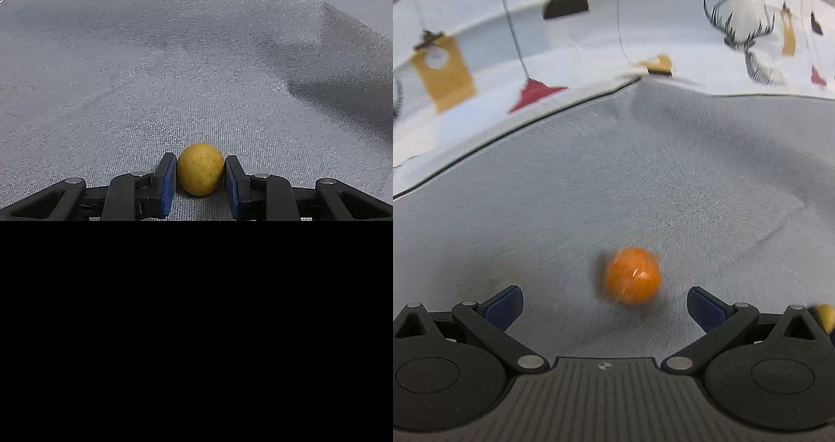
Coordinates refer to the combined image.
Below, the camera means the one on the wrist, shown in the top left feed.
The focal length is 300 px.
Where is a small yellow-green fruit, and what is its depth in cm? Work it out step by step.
Position in the image: (201, 174)
Endpoints: (200, 142), (200, 197)
Apparent size = 197 - 142 = 55 px
True size ~ 2.5 cm
Depth = focal length * true size / apparent size = 300 * 2.5 / 55 = 13.6 cm
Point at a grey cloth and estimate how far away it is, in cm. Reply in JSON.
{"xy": [244, 72], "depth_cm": 22.9}
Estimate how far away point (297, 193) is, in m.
0.094
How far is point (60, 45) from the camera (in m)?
0.241
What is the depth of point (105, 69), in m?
0.222
